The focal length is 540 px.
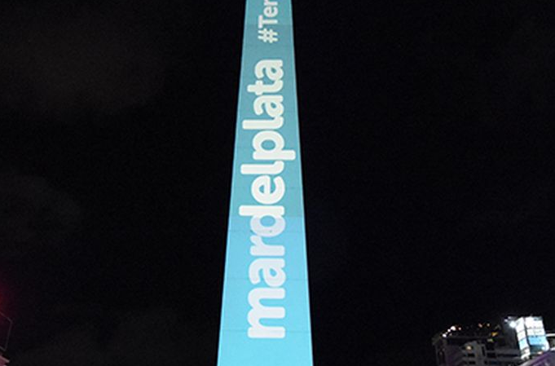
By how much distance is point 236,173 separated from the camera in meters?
17.4

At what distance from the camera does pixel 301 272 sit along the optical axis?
52.2 feet

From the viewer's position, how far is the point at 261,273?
51.9 ft

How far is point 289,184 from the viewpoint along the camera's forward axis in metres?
17.2

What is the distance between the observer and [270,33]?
2039 centimetres

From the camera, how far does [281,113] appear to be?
18526 mm

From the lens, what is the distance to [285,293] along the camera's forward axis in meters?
15.6

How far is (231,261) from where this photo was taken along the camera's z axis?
1601cm
